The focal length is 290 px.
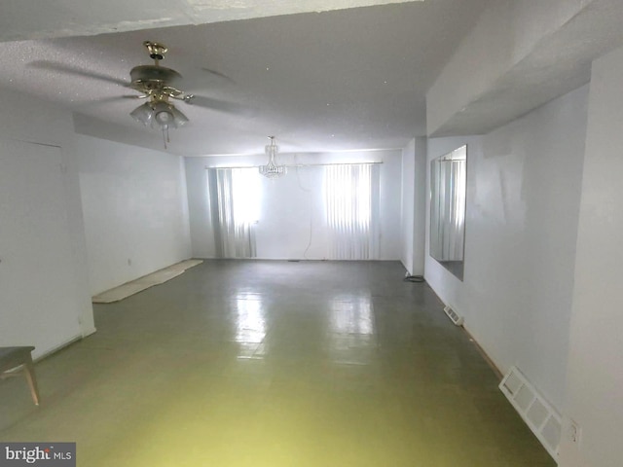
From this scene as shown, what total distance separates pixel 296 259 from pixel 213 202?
2295 mm

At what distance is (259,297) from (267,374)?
6.37 feet

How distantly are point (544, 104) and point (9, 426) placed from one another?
12.8 feet

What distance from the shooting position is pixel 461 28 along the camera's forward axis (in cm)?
154

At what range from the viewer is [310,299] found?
4.14 meters

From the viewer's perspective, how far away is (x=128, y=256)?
5051 mm

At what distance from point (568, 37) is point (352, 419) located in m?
2.14

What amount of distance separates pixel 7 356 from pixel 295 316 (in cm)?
243

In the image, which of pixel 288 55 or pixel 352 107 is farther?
pixel 352 107

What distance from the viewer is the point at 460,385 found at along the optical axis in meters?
2.19

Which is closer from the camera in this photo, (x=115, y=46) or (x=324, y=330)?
(x=115, y=46)

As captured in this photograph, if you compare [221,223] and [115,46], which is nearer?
[115,46]

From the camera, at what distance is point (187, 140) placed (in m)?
4.64

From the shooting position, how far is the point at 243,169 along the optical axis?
6.53 m

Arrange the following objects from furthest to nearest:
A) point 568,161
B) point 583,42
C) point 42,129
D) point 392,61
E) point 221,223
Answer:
point 221,223 → point 42,129 → point 392,61 → point 568,161 → point 583,42

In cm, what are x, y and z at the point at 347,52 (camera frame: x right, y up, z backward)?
(22, 111, -178)

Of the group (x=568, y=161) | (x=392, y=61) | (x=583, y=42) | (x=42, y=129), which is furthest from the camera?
(x=42, y=129)

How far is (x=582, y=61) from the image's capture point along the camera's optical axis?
3.75 feet

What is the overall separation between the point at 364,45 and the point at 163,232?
5568 millimetres

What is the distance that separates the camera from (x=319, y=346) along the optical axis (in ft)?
9.24

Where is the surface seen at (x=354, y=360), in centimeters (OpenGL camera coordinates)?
(38, -112, -257)

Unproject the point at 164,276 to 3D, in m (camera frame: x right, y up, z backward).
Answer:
(-2.69, -0.80, -5.38)

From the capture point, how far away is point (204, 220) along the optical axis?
22.8 ft
